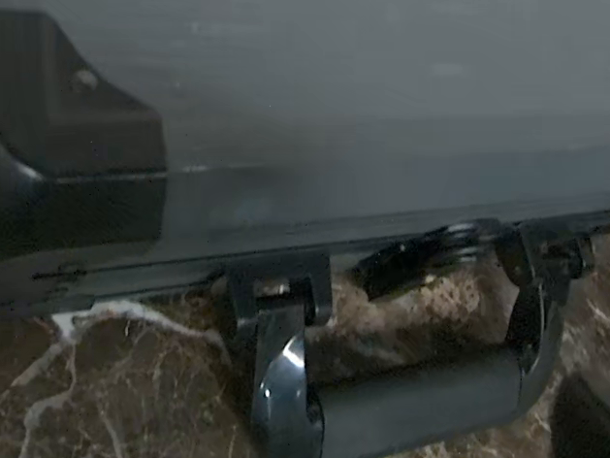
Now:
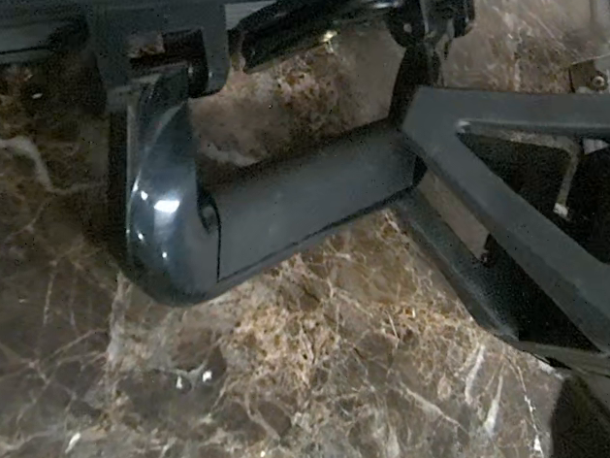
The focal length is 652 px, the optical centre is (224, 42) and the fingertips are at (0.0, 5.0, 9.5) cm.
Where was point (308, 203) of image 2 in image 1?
[405, 412]
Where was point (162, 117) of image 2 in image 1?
[283, 339]
